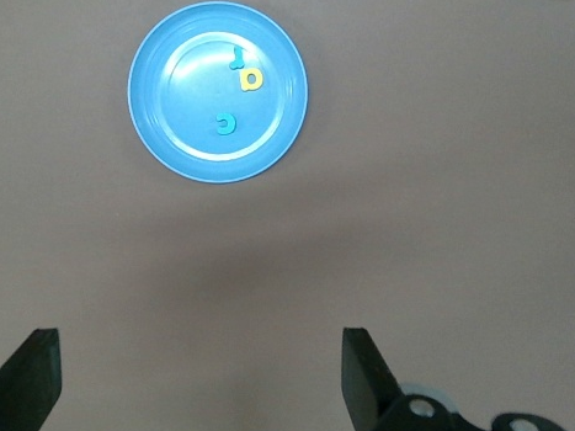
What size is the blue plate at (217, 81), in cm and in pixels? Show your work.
Real size ≈ 19.9 cm
Opposite edges: (217, 1), (217, 182)
Size in pixels = 182 − 1 = 181 px
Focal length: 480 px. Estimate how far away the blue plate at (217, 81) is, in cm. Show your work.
Distance = focal length × real size ÷ size in pixels = 480 × 19.9 ÷ 181 = 52.8 cm
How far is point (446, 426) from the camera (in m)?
0.098
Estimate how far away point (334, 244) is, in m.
0.567
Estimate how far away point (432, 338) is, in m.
0.579
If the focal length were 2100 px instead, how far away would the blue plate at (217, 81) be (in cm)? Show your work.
Distance = focal length × real size ÷ size in pixels = 2100 × 19.9 ÷ 181 = 230.9 cm
